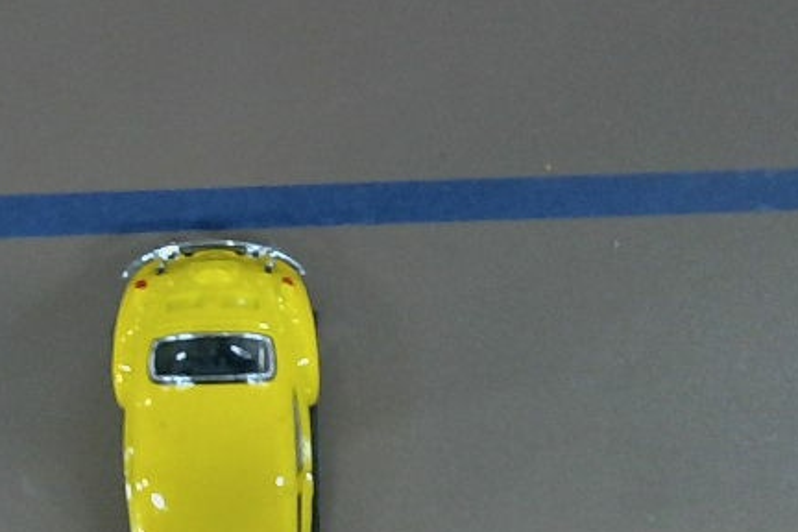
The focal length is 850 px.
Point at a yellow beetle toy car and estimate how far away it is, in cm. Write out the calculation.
Location: (213, 337)
Endpoints: (125, 473), (313, 468)
Apparent size = √((313 − 125)² + (473 − 468)²) = 188 px
True size ≈ 4.1 cm
Distance from the camera = focal length × true size / apparent size = 850 × 4.1 / 188 = 18.5 cm
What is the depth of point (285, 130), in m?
0.203
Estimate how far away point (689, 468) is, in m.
0.216
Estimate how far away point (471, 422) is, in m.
0.214
